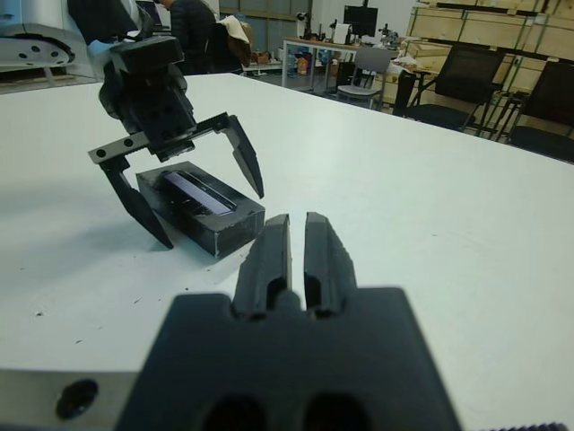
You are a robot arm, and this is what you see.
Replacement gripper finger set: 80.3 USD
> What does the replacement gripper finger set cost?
The replacement gripper finger set costs 80.3 USD.
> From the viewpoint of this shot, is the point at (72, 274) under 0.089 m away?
Nope.
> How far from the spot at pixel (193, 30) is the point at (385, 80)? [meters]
I'd say 2.002 m.
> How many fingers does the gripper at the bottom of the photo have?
It has two fingers.
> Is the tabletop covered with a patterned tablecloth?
No, the tabletop is plain and pale with no patterned cloth on it.
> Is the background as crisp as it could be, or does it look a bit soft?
The background looks a bit soft and grainy.
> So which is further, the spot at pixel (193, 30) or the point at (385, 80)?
That would be the point at (385, 80).
